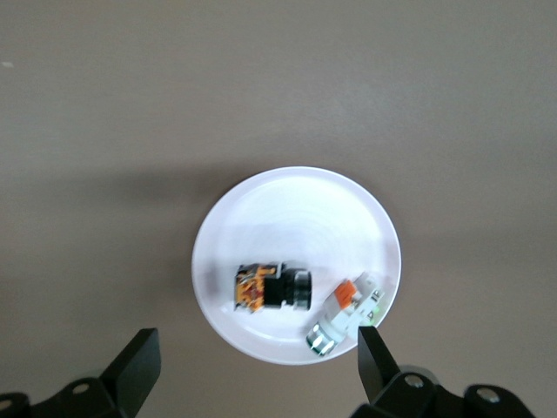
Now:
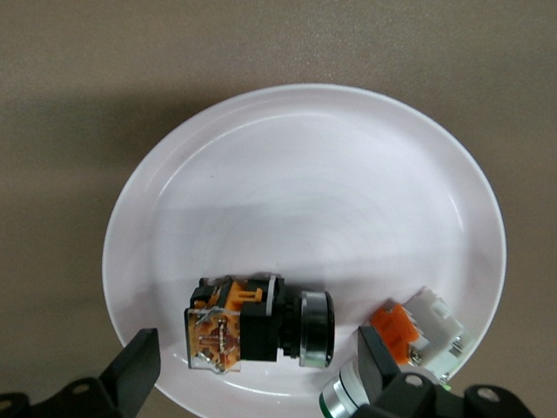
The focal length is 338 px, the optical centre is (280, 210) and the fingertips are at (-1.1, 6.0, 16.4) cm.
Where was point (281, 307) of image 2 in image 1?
[284, 276]
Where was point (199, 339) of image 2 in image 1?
[241, 293]
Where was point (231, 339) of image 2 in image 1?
[258, 292]
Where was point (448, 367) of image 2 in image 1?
[371, 307]
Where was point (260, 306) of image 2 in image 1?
[273, 275]
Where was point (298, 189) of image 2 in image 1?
[293, 216]
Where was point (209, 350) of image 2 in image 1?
[246, 300]
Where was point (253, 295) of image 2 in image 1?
[270, 270]
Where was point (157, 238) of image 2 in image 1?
[219, 241]
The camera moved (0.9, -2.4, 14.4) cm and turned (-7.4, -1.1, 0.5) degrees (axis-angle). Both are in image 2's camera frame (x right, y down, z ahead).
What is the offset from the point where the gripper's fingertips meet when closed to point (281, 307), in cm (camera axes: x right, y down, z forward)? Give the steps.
Match in image 1: (284, 276)
Lens distortion: small
Corrected for the turn = (284, 276) rotated by (7.4, 1.1, -0.5) degrees = (291, 232)
Shift in y = 232 − 307 = -75 px
Pixels from centre = 232 − 210 = 22 px
Depth = (focal length × move down − pixels from centre × move ahead) / shift = (338 × (-2.4) − 22 × 14.4) / (-75) = (-811.2 − 316.8) / (-75) = -1128 / (-75) = 15.0 cm
Right of the camera = (x − centre x) × depth / focal length = (281 − 280) × 15.0 / 338 = 0.0 cm
Down from the camera = (y − centre y) × depth / focal length = (307 − 210) × 15.0 / 338 = 4.3 cm
Offset = (right, down, depth) − fingertips = (0.0, 4.3, 15.0) − (-1.1, 6.0, 16.4) = (1.1, -1.7, -1.4) cm
Between the fingers? maybe
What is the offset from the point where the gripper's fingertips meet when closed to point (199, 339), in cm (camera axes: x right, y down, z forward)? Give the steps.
Match in image 1: (241, 293)
Lens distortion: small
Corrected for the turn = (241, 293) rotated by (7.4, 1.1, -0.5) degrees = (249, 248)
Shift in y = 248 − 339 = -91 px
Pixels from centre = 248 − 210 = 38 px
Depth = (focal length × move down − pixels from centre × move ahead) / shift = (338 × (-2.4) − 38 × 14.4) / (-91) = (-811.2 − 547.2) / (-91) = -1358.4 / (-91) = 14.9 cm
Right of the camera = (x − centre x) × depth / focal length = (199 − 280) × 14.9 / 338 = -3.6 cm
Down from the camera = (y − centre y) × depth / focal length = (339 − 210) × 14.9 / 338 = 5.7 cm
Offset = (right, down, depth) − fingertips = (-3.6, 5.7, 14.9) − (-1.1, 6.0, 16.4) = (-2.5, -0.3, -1.5) cm
Between the fingers? maybe
